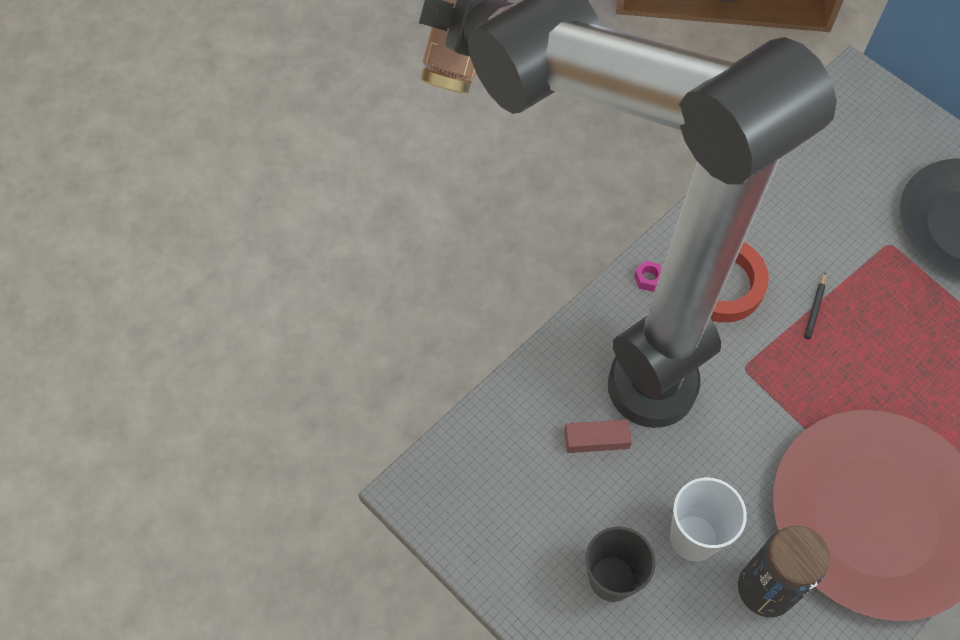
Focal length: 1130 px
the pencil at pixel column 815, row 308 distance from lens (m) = 1.4
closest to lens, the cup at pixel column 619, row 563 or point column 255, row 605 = cup at pixel column 619, row 563
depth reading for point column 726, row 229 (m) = 1.0
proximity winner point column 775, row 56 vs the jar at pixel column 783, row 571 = point column 775, row 56
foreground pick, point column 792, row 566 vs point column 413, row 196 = point column 792, row 566
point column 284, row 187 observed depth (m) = 2.5
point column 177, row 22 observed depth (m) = 2.7
